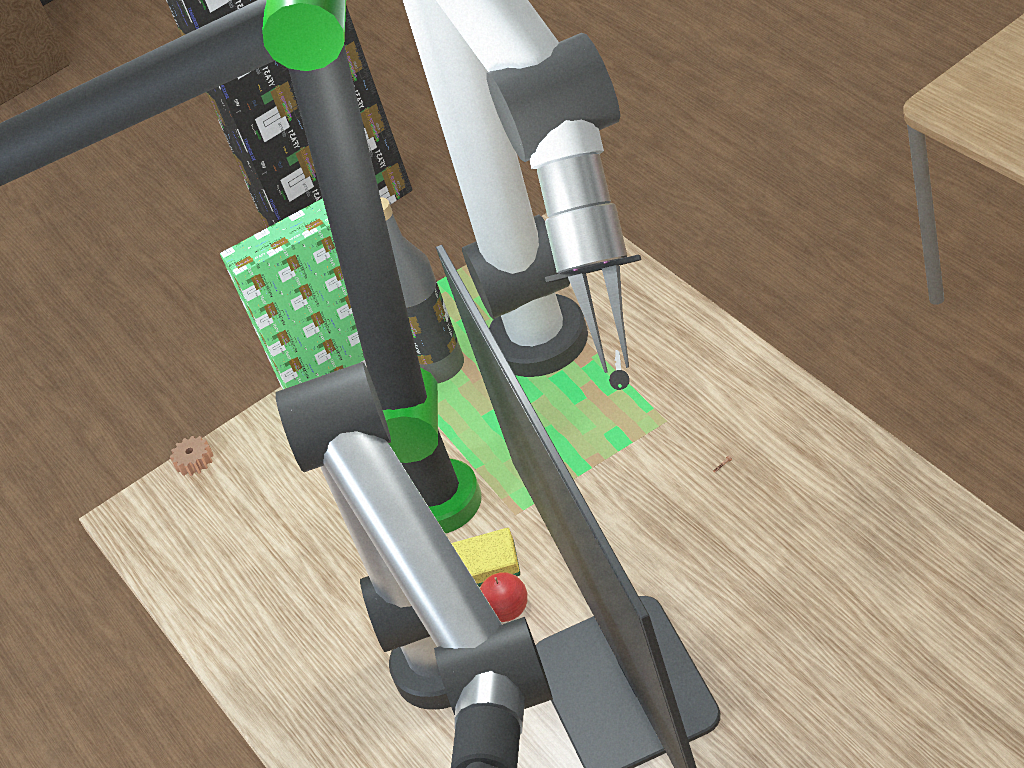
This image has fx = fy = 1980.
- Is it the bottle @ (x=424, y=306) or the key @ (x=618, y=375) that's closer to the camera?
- the key
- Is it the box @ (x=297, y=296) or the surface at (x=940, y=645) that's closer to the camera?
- the surface at (x=940, y=645)
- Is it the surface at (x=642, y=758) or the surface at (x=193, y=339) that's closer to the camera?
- the surface at (x=642, y=758)
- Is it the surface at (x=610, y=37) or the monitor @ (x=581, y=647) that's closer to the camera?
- the monitor @ (x=581, y=647)
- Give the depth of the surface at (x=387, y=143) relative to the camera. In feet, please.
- 13.8ft
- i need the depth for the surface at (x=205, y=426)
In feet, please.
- 13.0ft
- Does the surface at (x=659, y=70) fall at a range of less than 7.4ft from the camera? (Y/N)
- N
